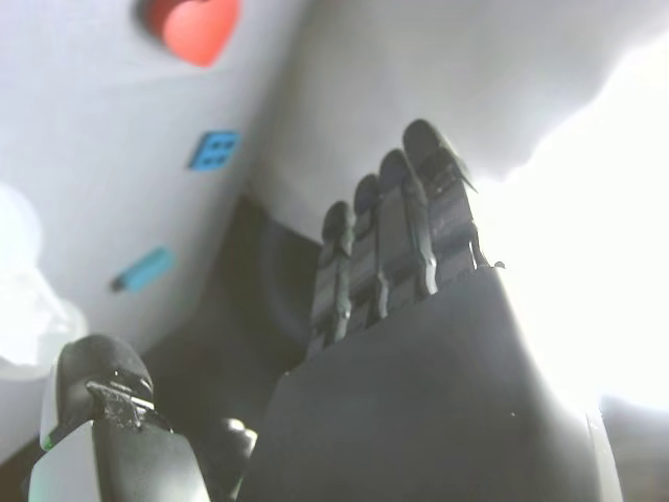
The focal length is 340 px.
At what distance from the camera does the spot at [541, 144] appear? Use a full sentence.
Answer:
The spot at [541, 144] is at a depth of 38.1 cm.
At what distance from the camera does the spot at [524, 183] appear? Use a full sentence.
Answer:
The spot at [524, 183] is at a depth of 40.9 cm.
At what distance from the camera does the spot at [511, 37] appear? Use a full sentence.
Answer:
The spot at [511, 37] is at a depth of 33.1 cm.
